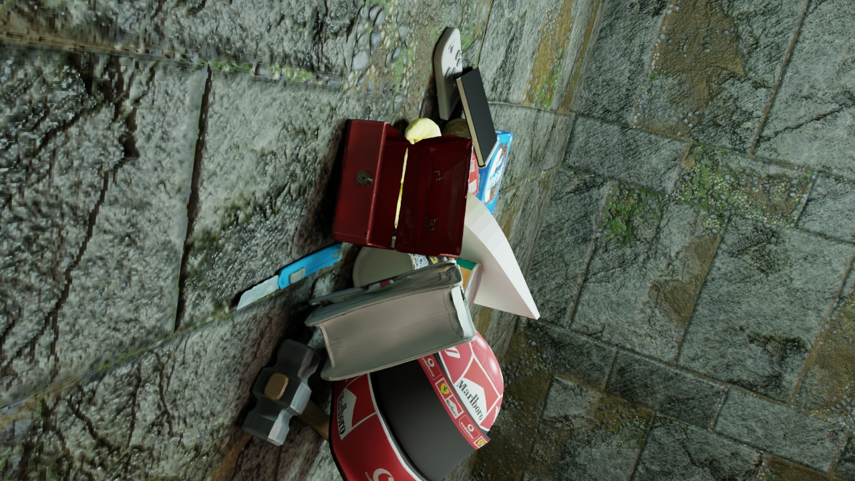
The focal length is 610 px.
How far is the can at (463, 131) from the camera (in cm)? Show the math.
Opposite edges: (453, 118), (475, 195)
Physical size across the line of sight ≈ 14.8 cm
Apparent size = √((475 − 453)² + (195 − 118)²) = 80 px
Distance from the camera = focal length × physical size / apparent size = 610 × 14.8 / 80 = 112.8 cm
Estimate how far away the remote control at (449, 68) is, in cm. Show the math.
Opposite edges: (445, 28), (450, 116)
Physical size across the line of sight ≈ 14.5 cm
Apparent size = √((450 − 445)² + (116 − 28)²) = 88 px
Distance from the camera = focal length × physical size / apparent size = 610 × 14.5 / 88 = 100.5 cm
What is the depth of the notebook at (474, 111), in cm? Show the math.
Opposite edges: (463, 73), (487, 163)
Physical size across the line of sight ≈ 16.2 cm
Apparent size = √((487 − 463)² + (163 − 73)²) = 93 px
Distance from the camera = focal length × physical size / apparent size = 610 × 16.2 / 93 = 106.3 cm
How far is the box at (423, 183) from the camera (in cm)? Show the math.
Opposite edges: (340, 178), (467, 196)
Physical size across the line of sight ≈ 16.5 cm
Apparent size = √((467 − 340)² + (196 − 178)²) = 128 px
Distance from the camera = focal length × physical size / apparent size = 610 × 16.5 / 128 = 78.6 cm
